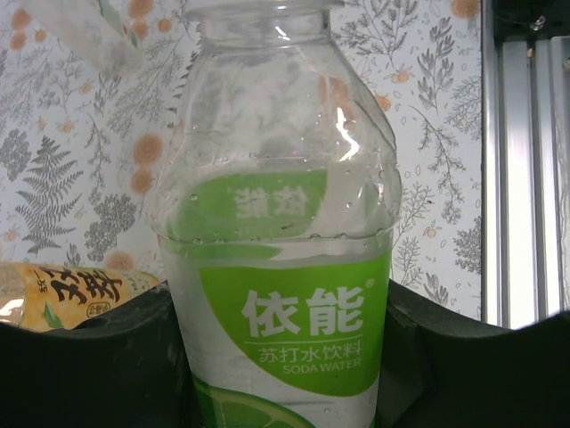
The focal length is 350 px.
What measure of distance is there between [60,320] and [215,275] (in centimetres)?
22.4

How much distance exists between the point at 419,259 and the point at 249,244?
30.1cm

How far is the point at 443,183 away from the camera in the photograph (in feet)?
1.123

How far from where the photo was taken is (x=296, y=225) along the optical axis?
6.7cm

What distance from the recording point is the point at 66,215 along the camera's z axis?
16.91 inches

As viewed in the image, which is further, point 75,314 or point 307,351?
point 75,314

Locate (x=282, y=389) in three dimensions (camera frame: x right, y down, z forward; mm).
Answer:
(0, 40, 80)

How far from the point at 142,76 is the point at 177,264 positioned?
450 millimetres

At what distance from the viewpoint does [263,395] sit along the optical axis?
3.19 inches

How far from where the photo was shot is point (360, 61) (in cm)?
38.9

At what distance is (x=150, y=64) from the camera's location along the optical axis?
0.451 meters

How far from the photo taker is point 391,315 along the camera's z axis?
80 mm

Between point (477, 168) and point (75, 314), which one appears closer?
point (75, 314)

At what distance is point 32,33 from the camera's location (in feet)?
1.675

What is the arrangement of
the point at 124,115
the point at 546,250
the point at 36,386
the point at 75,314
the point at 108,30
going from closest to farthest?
the point at 36,386, the point at 75,314, the point at 546,250, the point at 108,30, the point at 124,115

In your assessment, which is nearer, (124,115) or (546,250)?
(546,250)

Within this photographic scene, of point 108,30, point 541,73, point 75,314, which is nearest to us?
point 75,314

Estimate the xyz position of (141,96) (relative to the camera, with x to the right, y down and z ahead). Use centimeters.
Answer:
(-17.9, -15.1, 44.3)

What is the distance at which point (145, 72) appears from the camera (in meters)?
0.450

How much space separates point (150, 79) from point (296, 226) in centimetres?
45.1

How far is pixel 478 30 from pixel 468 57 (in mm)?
33

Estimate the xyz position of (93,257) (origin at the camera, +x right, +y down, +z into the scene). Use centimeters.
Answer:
(-22.1, 5.0, 40.9)

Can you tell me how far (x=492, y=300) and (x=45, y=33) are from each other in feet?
2.177
